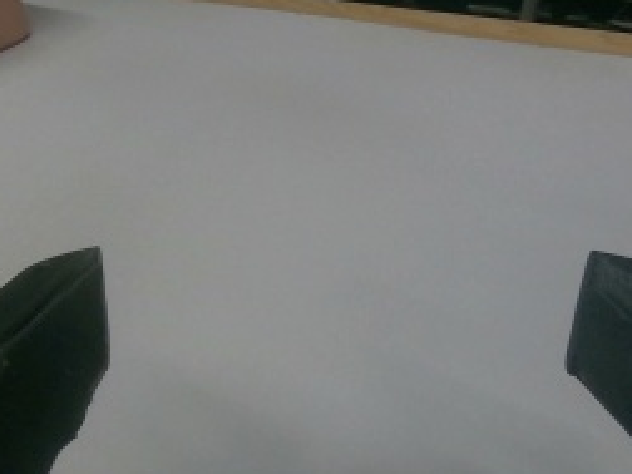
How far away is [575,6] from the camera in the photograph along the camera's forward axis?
68.99 inches

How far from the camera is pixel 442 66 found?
1.248 ft

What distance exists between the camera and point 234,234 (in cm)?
25.2

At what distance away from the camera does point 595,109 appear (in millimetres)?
324

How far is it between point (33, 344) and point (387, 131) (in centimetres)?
27.1

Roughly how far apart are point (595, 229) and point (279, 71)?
234 mm

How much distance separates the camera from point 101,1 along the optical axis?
53.3cm

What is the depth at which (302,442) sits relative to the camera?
17.3 cm

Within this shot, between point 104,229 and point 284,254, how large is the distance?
0.301 feet

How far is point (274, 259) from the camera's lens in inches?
9.39

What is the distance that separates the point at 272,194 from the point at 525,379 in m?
0.145

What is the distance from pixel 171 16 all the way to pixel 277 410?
41.6cm

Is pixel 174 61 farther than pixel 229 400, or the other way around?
pixel 174 61

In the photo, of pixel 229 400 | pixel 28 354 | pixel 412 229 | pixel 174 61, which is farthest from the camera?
pixel 174 61

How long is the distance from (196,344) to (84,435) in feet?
0.163

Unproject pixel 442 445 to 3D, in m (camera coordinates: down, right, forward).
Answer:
(0.065, 0.039, 0.171)

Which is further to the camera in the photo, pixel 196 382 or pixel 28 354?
pixel 196 382

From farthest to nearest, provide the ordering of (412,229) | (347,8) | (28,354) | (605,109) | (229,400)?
1. (347,8)
2. (605,109)
3. (412,229)
4. (229,400)
5. (28,354)

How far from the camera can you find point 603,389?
0.085 metres

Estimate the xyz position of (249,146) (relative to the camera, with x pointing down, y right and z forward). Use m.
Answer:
(-0.051, -0.038, 0.310)

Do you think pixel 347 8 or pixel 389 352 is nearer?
pixel 389 352

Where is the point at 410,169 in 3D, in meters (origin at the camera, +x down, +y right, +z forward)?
(-0.035, 0.048, 0.286)

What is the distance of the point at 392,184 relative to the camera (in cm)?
27.6
